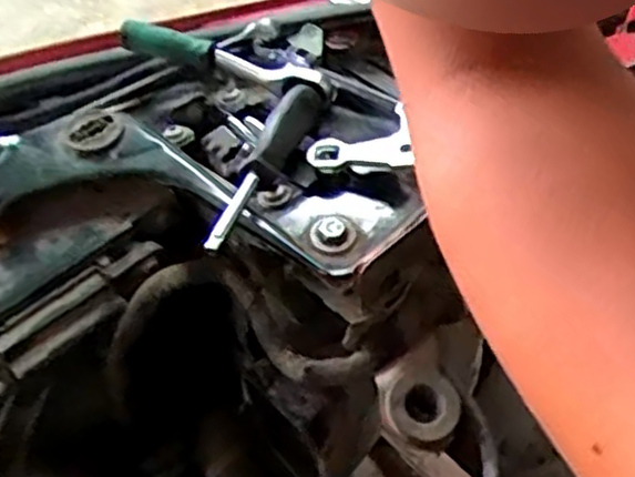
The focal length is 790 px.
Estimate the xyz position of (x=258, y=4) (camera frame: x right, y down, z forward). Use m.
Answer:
(-0.041, -0.162, 0.552)

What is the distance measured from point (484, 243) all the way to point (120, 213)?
0.279m

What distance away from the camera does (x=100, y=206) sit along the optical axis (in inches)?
18.24

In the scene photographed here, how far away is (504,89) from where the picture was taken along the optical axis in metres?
0.245

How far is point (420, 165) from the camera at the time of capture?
270mm

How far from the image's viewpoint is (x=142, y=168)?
0.466 metres

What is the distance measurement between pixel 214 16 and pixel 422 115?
0.998 feet

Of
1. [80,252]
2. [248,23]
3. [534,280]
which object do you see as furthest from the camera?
[248,23]

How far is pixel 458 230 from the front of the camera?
247 millimetres

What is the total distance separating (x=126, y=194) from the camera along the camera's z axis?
0.463m

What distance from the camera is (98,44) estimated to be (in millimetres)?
523

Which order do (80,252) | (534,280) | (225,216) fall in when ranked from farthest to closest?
1. (80,252)
2. (225,216)
3. (534,280)

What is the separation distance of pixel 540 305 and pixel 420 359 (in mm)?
219

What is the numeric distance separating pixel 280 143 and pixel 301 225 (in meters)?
0.051

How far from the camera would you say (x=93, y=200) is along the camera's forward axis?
0.462m

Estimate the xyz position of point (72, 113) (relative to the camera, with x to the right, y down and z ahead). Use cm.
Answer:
(-14.9, -7.6, 48.9)

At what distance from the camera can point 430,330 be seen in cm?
43.8

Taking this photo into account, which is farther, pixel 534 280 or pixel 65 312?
pixel 65 312

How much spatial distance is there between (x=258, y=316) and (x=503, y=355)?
0.248 metres

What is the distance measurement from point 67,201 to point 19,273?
0.158ft

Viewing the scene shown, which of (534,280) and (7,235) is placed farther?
(7,235)

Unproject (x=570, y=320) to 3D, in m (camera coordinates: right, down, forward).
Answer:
(0.070, 0.023, 0.218)

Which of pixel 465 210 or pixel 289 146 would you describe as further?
pixel 289 146
